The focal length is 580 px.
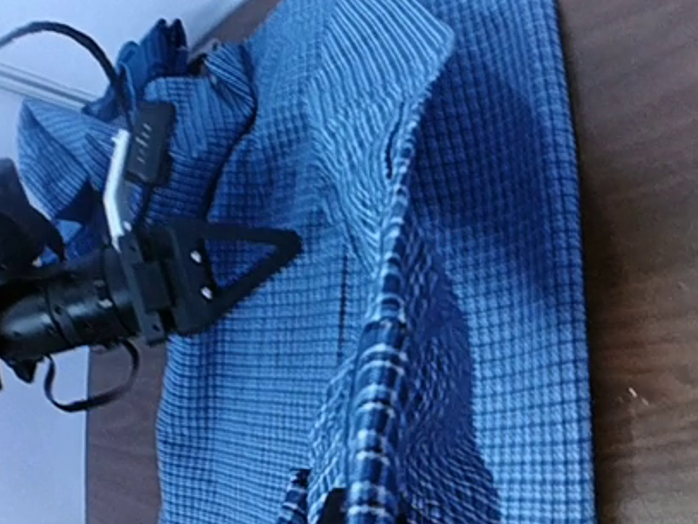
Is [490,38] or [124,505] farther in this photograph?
[124,505]

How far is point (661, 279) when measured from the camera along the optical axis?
0.240 m

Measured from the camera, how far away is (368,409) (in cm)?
9.5

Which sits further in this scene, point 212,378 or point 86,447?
point 86,447

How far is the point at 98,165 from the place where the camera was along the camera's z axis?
1.556 feet

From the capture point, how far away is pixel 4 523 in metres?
0.634

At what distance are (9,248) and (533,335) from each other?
0.285 metres

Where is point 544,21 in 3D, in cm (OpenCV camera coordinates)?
(11.0, -13.2, 29.3)

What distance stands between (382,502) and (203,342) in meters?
0.400

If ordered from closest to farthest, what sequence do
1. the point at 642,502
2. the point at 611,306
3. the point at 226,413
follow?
1. the point at 642,502
2. the point at 611,306
3. the point at 226,413

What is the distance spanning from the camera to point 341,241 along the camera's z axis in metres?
0.389

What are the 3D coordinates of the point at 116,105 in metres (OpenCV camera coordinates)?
(-0.233, -0.152, 0.535)

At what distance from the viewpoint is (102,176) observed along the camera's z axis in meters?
0.483

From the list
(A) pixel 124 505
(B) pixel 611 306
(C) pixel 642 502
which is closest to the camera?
(C) pixel 642 502

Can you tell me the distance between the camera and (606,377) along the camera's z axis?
252mm

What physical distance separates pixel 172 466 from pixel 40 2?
560mm

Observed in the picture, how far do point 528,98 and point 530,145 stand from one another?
1.08 inches

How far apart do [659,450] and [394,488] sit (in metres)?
0.198

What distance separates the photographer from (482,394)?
0.941ft

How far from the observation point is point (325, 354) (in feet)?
1.263

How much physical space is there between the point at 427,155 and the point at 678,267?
15.1cm

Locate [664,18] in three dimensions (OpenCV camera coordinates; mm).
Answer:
(164, -122, 251)

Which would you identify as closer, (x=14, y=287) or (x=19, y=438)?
(x=14, y=287)
